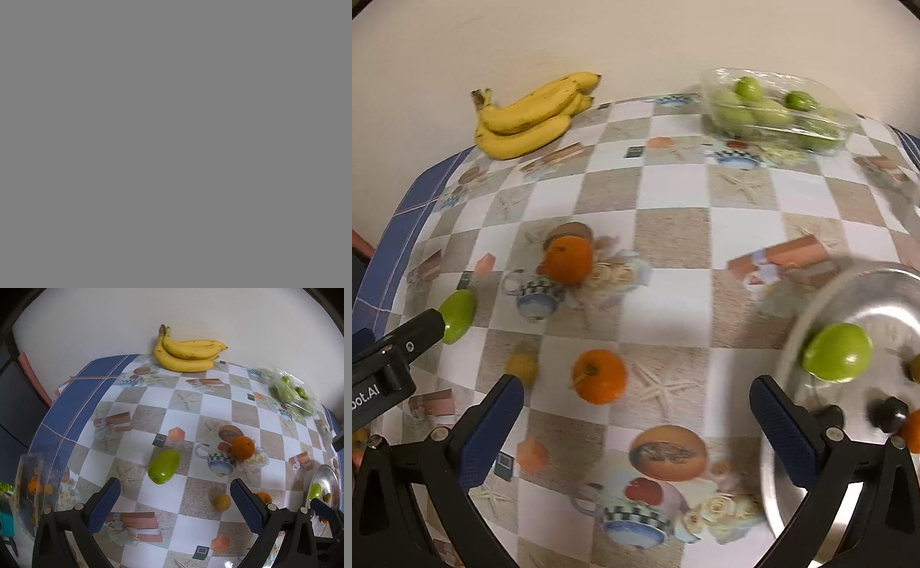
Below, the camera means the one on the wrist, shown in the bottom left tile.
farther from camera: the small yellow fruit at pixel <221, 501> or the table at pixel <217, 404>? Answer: table
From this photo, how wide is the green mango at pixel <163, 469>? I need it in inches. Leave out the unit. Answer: 1.4
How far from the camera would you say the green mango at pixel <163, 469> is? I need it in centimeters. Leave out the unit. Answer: 17.6
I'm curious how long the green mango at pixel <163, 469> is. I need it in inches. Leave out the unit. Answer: 2.2
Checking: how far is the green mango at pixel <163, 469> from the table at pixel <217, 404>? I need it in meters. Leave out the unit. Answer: 0.179
